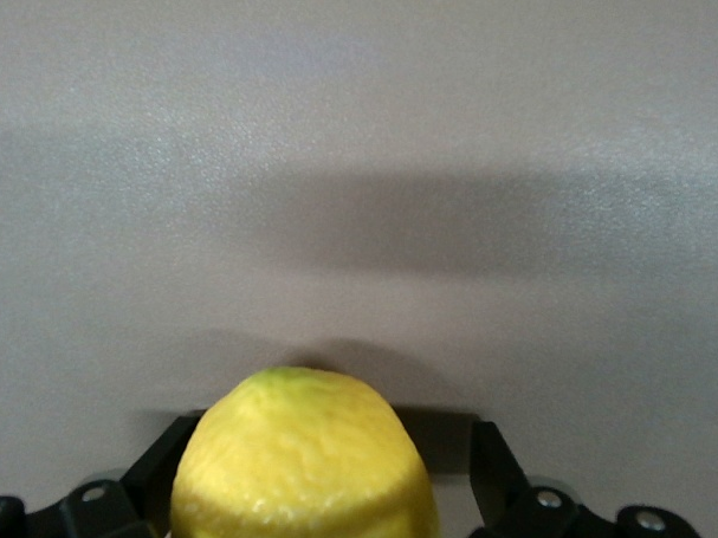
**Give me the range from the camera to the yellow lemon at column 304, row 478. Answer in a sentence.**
The camera is separated from the yellow lemon at column 304, row 478 by 10.1 cm.

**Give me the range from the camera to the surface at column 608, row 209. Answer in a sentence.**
The camera is separated from the surface at column 608, row 209 by 13.4 cm.

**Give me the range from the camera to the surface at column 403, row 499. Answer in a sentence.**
The camera is separated from the surface at column 403, row 499 by 10.7 cm.

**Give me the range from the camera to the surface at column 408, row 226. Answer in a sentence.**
The camera is separated from the surface at column 408, row 226 by 13.6 cm.

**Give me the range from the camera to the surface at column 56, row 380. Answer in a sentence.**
The camera is separated from the surface at column 56, row 380 by 14.5 cm.

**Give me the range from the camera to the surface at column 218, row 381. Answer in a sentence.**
The camera is separated from the surface at column 218, row 381 by 14.4 cm.

